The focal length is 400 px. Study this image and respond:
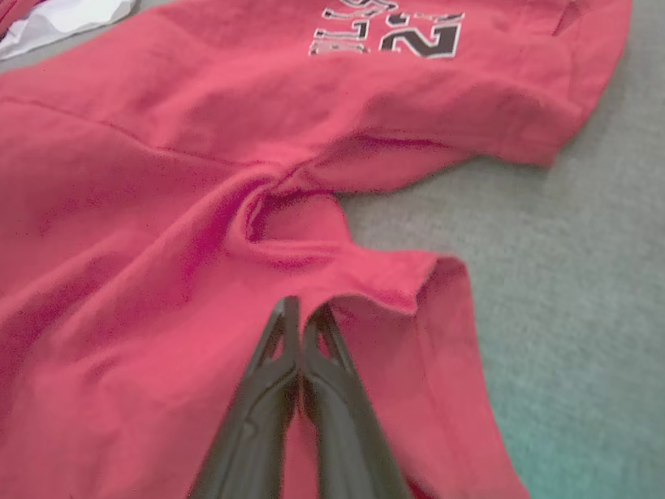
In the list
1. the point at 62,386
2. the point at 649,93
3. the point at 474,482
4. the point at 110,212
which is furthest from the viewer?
the point at 649,93

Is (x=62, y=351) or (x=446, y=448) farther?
(x=62, y=351)

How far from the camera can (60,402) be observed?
11.7cm

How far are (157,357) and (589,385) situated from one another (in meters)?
0.129

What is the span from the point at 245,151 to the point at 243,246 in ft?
0.121

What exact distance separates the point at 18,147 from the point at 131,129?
0.041 metres

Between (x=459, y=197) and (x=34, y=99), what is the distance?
160mm

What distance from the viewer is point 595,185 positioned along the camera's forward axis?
5.74 inches

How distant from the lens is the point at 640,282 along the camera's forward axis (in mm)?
125

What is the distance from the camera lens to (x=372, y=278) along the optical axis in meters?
0.124

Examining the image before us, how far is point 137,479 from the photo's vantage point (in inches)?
4.17

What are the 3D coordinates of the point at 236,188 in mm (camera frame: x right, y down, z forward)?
(-33, -21, 136)

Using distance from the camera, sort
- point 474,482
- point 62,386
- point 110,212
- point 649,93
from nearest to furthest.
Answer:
point 474,482 → point 62,386 → point 110,212 → point 649,93

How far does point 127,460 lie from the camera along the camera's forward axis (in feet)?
0.357

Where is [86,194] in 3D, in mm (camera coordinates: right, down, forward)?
(-91, -20, 141)

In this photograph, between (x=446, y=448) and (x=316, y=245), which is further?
(x=316, y=245)

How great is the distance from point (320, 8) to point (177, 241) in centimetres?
12.9

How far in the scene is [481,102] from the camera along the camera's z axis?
13.4 cm

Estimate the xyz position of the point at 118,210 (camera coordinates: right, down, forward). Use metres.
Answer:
(-0.080, -0.015, 0.144)

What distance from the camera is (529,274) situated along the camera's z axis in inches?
5.14

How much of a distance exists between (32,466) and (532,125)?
0.194 meters

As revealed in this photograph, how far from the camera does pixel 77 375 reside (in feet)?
0.399
